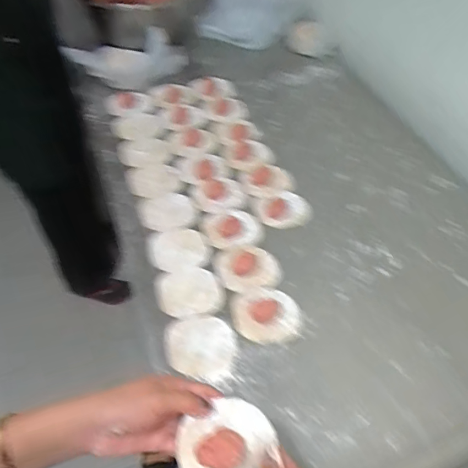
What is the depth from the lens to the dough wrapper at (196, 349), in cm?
56.1
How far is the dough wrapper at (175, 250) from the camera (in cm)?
65.5
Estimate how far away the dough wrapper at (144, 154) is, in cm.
81.5
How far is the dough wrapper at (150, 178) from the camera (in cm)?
76.0
